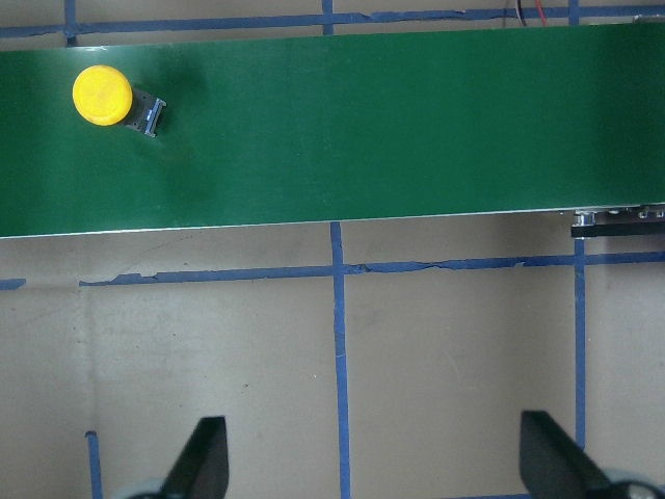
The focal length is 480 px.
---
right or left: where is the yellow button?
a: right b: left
b: left
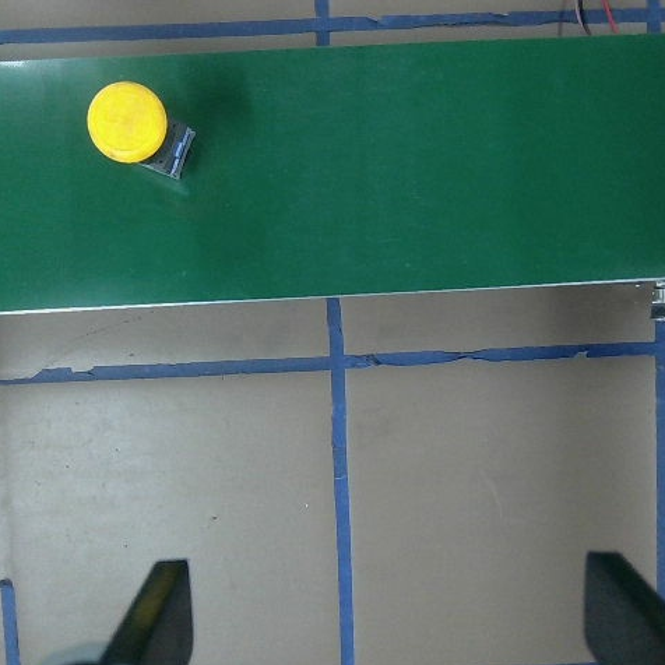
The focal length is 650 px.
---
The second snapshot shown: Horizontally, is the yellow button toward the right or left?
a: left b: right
a: left
